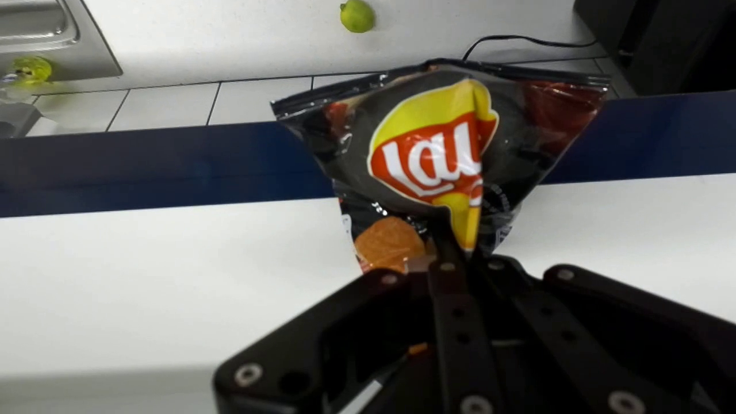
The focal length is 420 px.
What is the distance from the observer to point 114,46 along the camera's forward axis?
0.845 m

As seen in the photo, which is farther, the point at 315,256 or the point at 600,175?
the point at 315,256

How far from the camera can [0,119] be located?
68.4 centimetres

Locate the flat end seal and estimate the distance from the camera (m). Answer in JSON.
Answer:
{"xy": [333, 92], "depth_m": 0.145}

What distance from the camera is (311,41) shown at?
0.854 meters

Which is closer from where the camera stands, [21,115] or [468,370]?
[468,370]

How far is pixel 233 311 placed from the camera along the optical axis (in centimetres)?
33.5

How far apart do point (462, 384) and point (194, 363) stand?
0.407m

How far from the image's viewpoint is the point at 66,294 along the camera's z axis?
0.305 m

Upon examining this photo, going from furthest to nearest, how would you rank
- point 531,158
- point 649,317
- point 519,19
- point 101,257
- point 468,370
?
point 519,19, point 101,257, point 531,158, point 649,317, point 468,370

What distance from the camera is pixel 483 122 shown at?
139 mm

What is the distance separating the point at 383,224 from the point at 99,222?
0.611ft

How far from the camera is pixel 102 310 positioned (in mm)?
326

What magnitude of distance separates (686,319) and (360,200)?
103 millimetres

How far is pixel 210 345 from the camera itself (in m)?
0.381

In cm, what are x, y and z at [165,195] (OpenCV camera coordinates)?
(-12.0, -0.4, 24.5)

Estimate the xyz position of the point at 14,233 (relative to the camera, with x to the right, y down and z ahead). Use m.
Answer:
(-0.212, 0.019, 0.249)

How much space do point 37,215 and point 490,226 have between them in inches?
9.78
